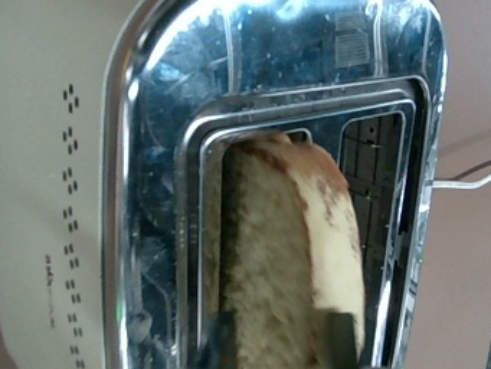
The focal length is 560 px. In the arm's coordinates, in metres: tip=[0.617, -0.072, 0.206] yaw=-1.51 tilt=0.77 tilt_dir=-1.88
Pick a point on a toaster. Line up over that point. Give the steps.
Toaster: pixel (72, 182)
Spot straight below the gripper: (283, 342)
Offset right in the picture ≈ -0.032 m
Offset up in the picture ≈ 0.041 m
Picture right, in the arm's axes = (cos(yaw), sin(yaw)) = (cos(-1.51), sin(-1.51)) = (0.061, -0.998)
Picture up, in the arm's axes = (-sin(yaw), cos(yaw)) = (0.998, 0.061)
Move = offset right * picture right + offset up * picture up = -0.032 * (0.061, -0.998) + 0.041 * (0.998, 0.061) = (0.039, 0.034) m
New position = tip + move = (0.617, -0.072) + (0.039, 0.034) = (0.656, -0.038) m
Distance to move = sqrt(0.039^2 + 0.034^2) = 0.052 m
Lined up already (within 0.02 m)? 0.052 >= 0.02, so no
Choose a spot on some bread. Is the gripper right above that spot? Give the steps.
Bread: pixel (288, 294)
Spot straight below the gripper: (283, 342)
Offset right in the picture ≈ 0.004 m
Offset up in the picture ≈ 0.014 m
Picture right, in the arm's axes = (cos(yaw), sin(yaw)) = (cos(-1.51), sin(-1.51)) = (0.061, -0.998)
Picture up, in the arm's axes = (-sin(yaw), cos(yaw)) = (0.998, 0.061)
Move = offset right * picture right + offset up * picture up = 0.004 * (0.061, -0.998) + 0.014 * (0.998, 0.061) = (0.014, -0.003) m
New position = tip + move = (0.617, -0.072) + (0.014, -0.003) = (0.631, -0.075) m
Distance to move = sqrt(0.014^2 + (-0.003)^2) = 0.014 m
Lined up (within 0.02 m)? 0.014 < 0.02, so yes
